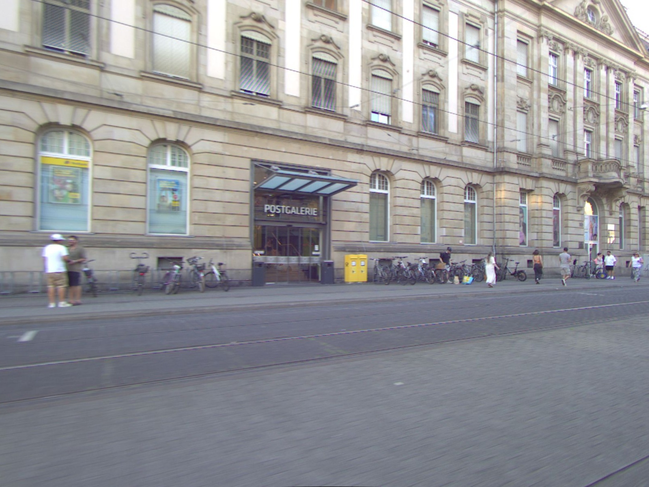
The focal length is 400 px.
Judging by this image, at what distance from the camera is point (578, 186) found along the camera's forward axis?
1058 inches

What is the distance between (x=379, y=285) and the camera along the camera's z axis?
1654 centimetres

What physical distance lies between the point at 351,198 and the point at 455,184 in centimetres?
730

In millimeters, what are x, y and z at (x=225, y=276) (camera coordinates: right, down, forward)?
(-3501, 1115, 14257)

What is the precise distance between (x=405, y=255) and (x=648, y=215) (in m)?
26.6

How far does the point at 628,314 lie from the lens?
933 centimetres

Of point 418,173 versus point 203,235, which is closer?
point 203,235

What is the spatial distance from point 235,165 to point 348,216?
581 cm

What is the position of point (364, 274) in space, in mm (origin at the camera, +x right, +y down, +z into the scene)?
(1890, 1436, 18823)

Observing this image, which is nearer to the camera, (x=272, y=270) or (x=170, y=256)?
(x=170, y=256)

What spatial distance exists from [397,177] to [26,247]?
15871 millimetres

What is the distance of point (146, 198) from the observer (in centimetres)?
1548

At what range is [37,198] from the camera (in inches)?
541

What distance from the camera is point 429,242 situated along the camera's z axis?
21.8m

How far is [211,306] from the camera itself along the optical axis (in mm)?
9739

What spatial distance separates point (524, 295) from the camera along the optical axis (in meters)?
13.7

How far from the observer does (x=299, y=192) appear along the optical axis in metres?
18.3

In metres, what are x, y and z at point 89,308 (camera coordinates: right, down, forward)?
(-5.22, 1.38, 8.97)

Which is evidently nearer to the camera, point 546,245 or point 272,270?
point 272,270

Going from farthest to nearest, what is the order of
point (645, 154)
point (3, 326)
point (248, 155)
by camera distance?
point (645, 154), point (248, 155), point (3, 326)

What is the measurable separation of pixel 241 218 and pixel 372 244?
6738 millimetres

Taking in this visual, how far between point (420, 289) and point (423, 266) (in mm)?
5172

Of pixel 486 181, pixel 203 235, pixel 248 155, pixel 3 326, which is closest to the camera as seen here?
pixel 3 326
